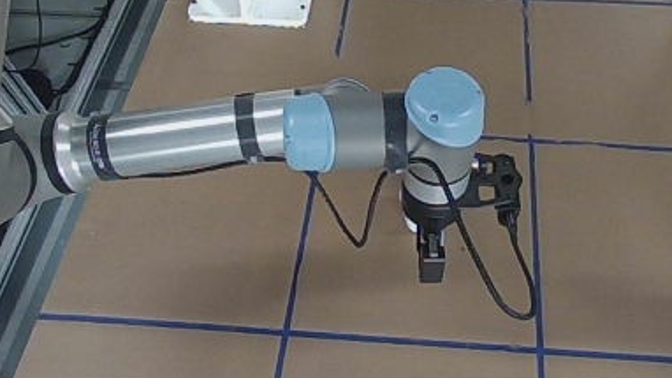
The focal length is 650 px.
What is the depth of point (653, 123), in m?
1.264
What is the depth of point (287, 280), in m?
1.076
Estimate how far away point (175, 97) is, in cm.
130.2
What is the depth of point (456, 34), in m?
1.408
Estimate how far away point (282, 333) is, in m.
1.025
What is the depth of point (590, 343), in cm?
101.4
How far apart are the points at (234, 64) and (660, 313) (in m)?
0.938
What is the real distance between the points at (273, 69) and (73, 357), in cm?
64.1
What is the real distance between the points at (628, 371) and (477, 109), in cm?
60.0
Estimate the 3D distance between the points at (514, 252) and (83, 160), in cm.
68.4
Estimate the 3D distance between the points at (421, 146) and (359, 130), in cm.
6.1
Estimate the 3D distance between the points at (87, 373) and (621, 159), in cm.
97.3
